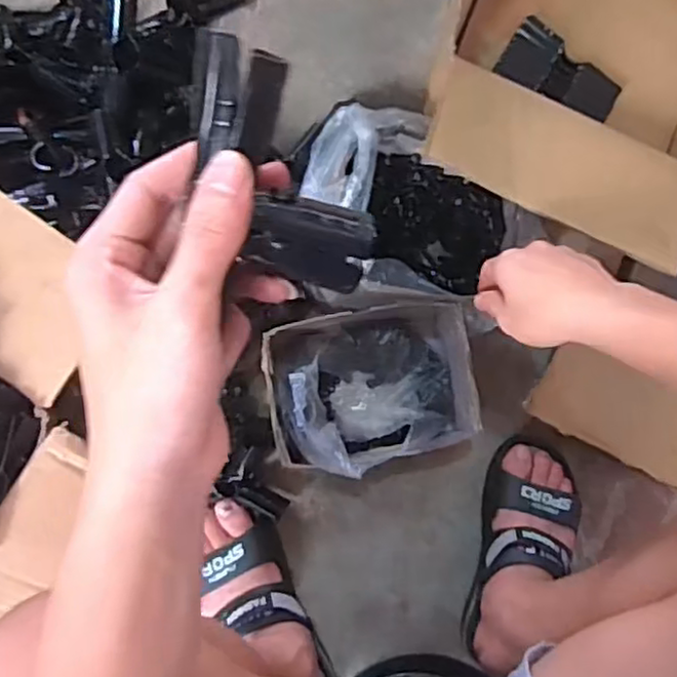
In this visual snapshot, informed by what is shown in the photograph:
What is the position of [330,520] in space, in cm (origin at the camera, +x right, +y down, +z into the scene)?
(-0.8, 20.3, 76.6)

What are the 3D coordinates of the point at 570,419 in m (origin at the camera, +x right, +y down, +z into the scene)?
(0.257, 0.090, 0.758)

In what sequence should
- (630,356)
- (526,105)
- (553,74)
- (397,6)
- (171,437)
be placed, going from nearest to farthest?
(171,437) → (630,356) → (526,105) → (553,74) → (397,6)

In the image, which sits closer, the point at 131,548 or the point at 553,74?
the point at 131,548

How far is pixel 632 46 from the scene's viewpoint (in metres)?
0.763

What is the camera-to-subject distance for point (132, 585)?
27.2 centimetres

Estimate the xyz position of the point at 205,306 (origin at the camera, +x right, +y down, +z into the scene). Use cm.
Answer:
(-4.8, -1.1, 26.2)

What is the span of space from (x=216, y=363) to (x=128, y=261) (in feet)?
0.186

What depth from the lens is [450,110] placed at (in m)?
0.650

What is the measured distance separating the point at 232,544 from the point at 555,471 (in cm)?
35.8

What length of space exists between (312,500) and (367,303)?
0.230 metres

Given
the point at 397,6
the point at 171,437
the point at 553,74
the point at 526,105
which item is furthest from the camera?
the point at 397,6

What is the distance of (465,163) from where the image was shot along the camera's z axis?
626mm

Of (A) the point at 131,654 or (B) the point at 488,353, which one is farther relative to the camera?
(B) the point at 488,353

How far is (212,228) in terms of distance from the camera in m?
0.266

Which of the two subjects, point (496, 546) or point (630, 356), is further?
point (496, 546)

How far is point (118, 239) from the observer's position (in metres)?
0.291

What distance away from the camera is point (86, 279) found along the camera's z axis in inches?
10.97

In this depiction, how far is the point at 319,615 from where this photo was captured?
29.43 inches

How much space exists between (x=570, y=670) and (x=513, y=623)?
0.464 feet

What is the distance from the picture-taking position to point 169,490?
0.898 feet

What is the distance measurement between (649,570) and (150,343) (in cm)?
45.3

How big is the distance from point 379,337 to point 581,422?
24.5cm
